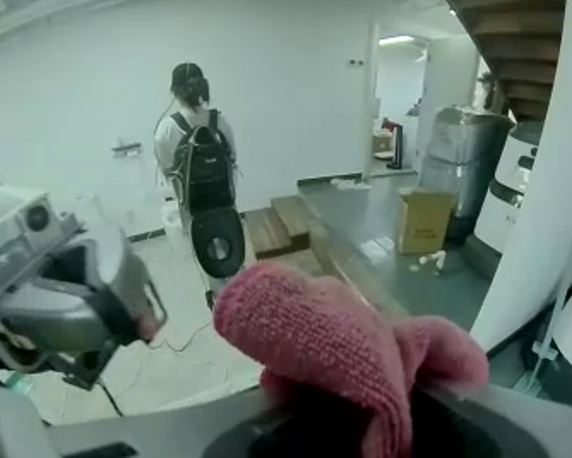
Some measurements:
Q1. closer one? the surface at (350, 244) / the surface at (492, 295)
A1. the surface at (492, 295)

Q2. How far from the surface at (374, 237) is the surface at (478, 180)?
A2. 1.03 meters

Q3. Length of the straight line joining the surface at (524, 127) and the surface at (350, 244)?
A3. 1.58 meters

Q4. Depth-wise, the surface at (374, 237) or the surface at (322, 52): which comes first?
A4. the surface at (374, 237)

